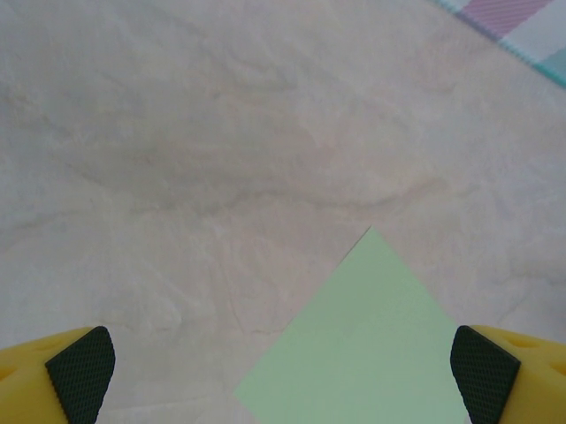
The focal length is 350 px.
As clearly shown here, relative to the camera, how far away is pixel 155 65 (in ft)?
0.975

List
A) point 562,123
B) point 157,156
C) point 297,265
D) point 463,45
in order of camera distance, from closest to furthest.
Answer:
point 157,156 < point 297,265 < point 463,45 < point 562,123

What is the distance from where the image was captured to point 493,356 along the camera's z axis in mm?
75

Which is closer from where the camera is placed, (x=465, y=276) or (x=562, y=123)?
(x=465, y=276)

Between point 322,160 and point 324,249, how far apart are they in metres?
0.088

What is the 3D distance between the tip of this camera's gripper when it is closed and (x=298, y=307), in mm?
208

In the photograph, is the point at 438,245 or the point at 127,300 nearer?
the point at 127,300

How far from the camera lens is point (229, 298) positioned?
27.5 centimetres

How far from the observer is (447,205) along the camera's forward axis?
0.394 m

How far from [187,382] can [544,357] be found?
0.768 ft

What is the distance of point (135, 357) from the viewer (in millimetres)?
240

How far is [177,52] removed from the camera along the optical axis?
1.010ft

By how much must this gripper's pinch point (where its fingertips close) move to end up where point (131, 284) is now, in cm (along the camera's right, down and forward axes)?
(-10.7, 1.7, 15.7)

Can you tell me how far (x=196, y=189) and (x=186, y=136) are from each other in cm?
4.7

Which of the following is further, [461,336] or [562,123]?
[562,123]

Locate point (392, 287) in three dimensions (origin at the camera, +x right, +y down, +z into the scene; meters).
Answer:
(0.111, 0.073, 0.337)

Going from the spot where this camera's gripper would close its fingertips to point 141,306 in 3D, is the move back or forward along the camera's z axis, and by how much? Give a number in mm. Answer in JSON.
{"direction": "forward", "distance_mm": 156}

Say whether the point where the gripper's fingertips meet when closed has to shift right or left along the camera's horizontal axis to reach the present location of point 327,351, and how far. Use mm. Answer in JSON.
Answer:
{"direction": "right", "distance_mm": 42}

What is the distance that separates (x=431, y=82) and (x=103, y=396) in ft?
1.543

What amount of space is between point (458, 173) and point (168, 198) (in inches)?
13.20

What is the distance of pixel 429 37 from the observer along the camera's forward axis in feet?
1.496

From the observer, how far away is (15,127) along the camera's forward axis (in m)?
0.245

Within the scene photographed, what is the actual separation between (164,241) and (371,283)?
0.193m

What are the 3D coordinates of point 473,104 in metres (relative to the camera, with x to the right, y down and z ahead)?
(0.261, -0.145, 0.458)

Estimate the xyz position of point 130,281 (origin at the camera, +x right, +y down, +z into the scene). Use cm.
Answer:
(-10.7, 4.9, 25.0)

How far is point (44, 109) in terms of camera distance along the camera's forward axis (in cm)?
25.5

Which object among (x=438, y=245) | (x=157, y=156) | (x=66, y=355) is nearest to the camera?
(x=66, y=355)
